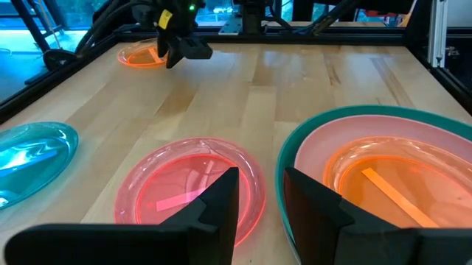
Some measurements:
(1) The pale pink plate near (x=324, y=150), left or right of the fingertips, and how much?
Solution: right: 8.4cm
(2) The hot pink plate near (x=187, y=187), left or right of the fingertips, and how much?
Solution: left: 6.8cm
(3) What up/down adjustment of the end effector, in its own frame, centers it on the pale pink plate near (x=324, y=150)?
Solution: down: 5.0cm
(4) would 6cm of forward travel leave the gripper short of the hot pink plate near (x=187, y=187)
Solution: yes
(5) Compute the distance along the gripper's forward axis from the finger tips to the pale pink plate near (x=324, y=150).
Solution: 14.5cm
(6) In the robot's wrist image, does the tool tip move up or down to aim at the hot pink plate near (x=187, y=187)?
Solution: down
